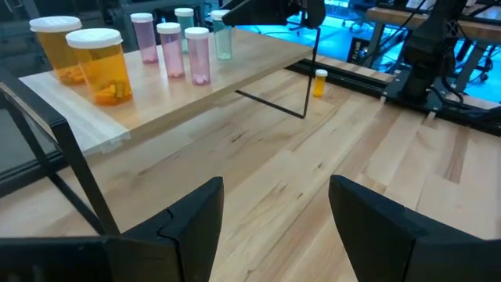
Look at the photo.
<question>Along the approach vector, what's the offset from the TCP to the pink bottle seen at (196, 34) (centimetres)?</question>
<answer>20.1 cm</answer>
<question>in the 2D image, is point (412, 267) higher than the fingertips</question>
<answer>No</answer>
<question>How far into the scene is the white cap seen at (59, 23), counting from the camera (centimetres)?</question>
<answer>25.9 cm</answer>
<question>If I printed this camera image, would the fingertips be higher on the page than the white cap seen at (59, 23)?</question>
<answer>No</answer>
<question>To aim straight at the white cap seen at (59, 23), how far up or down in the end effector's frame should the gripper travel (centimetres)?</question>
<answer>8.3 cm up</answer>
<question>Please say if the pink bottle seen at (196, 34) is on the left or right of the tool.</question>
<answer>Left</answer>
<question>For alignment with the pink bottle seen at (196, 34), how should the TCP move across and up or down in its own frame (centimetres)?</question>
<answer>7.3 cm left / 7.3 cm up</answer>
